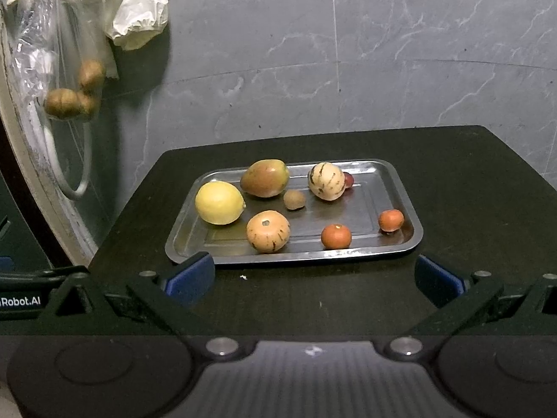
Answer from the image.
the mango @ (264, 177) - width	65 mm
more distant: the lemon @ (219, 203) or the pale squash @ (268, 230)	the lemon
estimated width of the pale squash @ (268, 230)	45 mm
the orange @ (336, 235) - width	32 mm
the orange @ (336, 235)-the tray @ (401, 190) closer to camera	the orange
